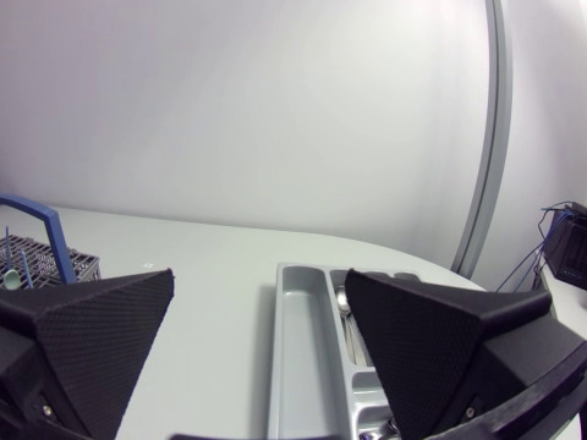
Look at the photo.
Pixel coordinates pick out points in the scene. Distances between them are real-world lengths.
From the spot at pixel column 245, row 320, how far is the spot at pixel column 303, row 427?
Answer: 8.2 inches.
What's the camera's distance to the spot at pixel column 303, row 427?
Answer: 9.9 inches.
Which of the spot at pixel column 245, row 320 and the spot at pixel column 356, row 155 is the camera farther from?
Answer: The spot at pixel column 356, row 155.
The spot at pixel column 280, row 49: less than 50 inches from camera?
Answer: Yep.
